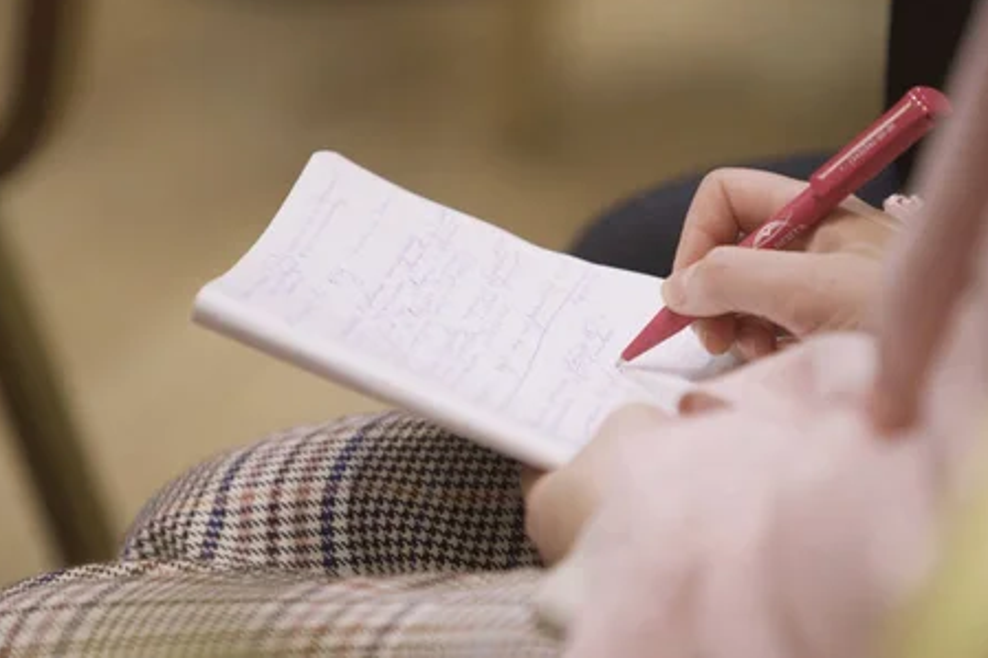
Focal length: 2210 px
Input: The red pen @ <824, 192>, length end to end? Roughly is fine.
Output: 14 cm
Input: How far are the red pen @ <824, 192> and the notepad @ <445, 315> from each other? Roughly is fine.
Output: 13 cm
